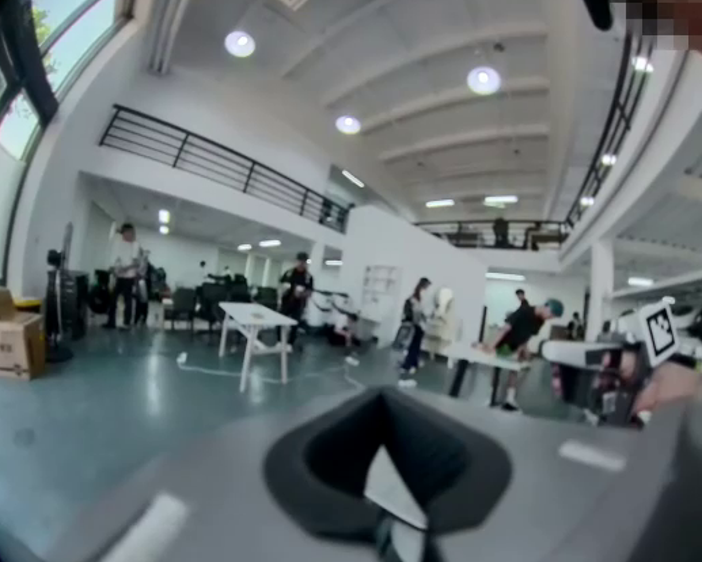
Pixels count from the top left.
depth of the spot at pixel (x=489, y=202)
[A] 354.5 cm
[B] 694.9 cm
[B] 694.9 cm

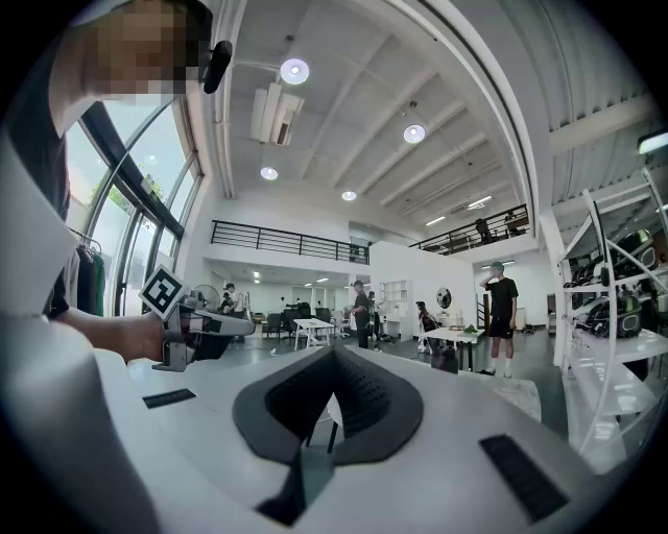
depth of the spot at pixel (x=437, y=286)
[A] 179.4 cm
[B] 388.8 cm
[B] 388.8 cm

